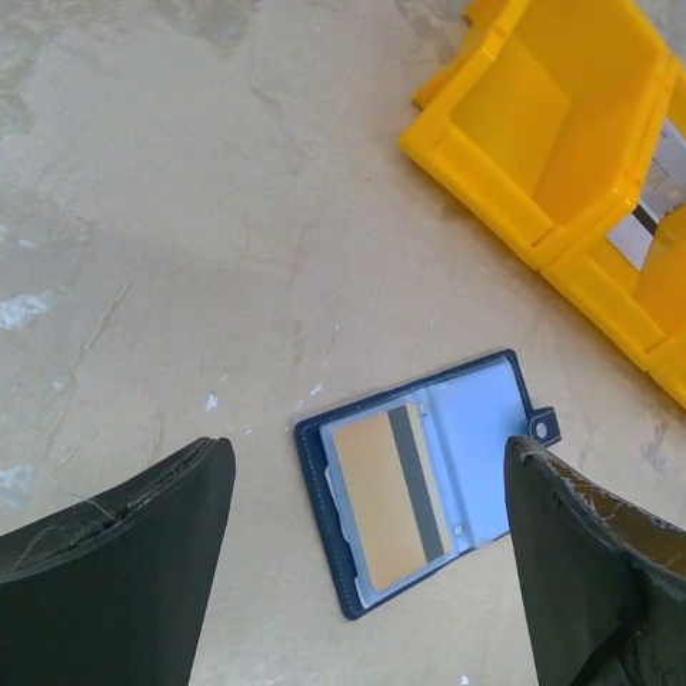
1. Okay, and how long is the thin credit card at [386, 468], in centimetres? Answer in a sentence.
That's around 8.6 cm.
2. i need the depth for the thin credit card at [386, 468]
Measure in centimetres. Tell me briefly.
Maybe 32.3 cm.
